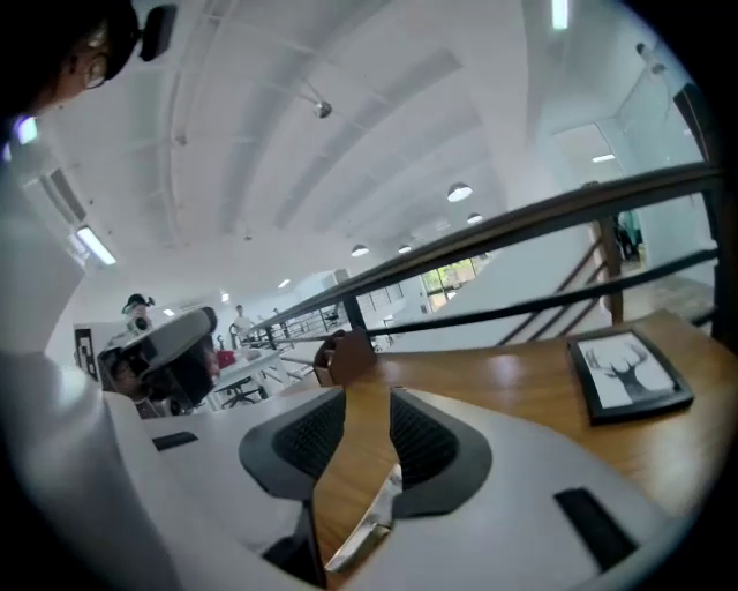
Along the viewing direction, how far away is pixel [245, 186]? Use a full sentence.
Answer: Judging by eye, pixel [245, 186] is 253.9 cm from the camera.
Estimate the true distance between pixel [438, 372] and pixel [445, 244]. Use a full sentence.
Answer: Pixel [438, 372] and pixel [445, 244] sit about 32.7 cm from each other.
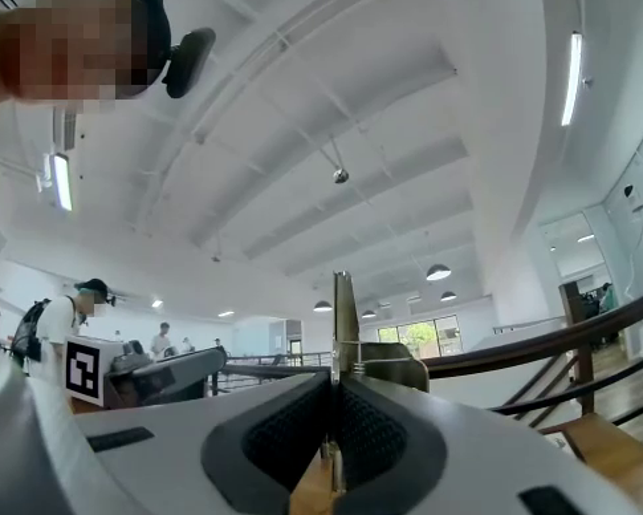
Along the viewing direction, how far away is pixel [233, 118]? Use a full sentence.
Answer: Judging by eye, pixel [233, 118] is 208.5 cm from the camera.
Estimate the true distance between pixel [233, 118] and pixel [293, 116]. Use a full sentence.
Answer: Pixel [233, 118] and pixel [293, 116] sit about 72.8 cm from each other.
